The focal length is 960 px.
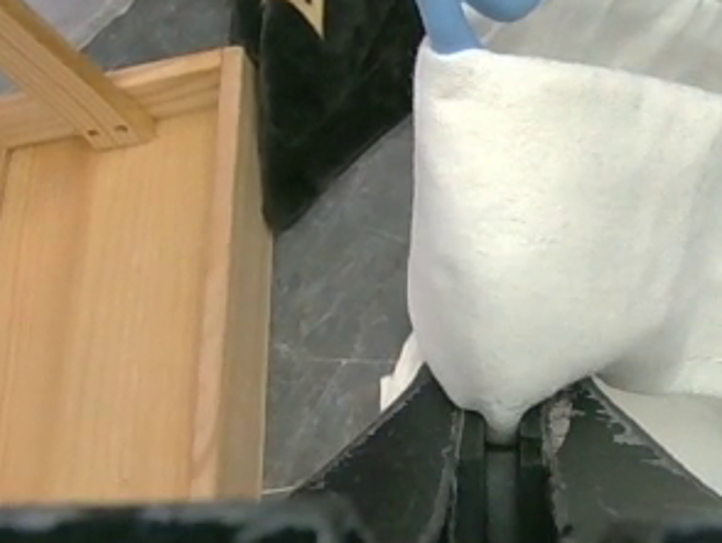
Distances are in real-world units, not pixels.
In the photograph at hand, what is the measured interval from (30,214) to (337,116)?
24.9 centimetres

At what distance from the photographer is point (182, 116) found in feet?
2.35

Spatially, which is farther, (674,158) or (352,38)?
(352,38)

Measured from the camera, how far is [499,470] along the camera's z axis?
9.0 centimetres

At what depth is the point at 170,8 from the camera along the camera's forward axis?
2.541 feet

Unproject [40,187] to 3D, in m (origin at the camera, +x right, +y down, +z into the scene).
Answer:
(-0.234, -0.063, 0.751)

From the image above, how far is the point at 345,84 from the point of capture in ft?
2.13

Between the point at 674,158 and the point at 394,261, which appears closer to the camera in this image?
the point at 674,158

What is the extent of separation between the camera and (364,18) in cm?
63.2

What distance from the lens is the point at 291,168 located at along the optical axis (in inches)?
25.51

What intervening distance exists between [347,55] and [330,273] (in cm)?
14.6

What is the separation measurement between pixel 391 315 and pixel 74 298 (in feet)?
0.77

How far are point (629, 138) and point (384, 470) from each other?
0.144 ft

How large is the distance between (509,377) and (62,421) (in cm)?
60.9

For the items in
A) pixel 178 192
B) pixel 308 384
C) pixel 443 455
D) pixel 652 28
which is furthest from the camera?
pixel 178 192

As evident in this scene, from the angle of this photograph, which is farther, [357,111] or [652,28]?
[357,111]

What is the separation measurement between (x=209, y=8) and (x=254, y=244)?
0.23 m

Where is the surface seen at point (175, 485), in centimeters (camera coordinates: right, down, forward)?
(-11.0, 12.8, 61.7)

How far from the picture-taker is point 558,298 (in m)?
0.10

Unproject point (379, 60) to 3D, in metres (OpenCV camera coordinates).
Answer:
(0.013, -0.142, 0.642)

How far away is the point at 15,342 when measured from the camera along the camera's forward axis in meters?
0.71

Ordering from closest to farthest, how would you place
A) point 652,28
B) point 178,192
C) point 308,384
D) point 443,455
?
point 443,455 < point 652,28 < point 308,384 < point 178,192

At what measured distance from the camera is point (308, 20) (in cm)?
64.0
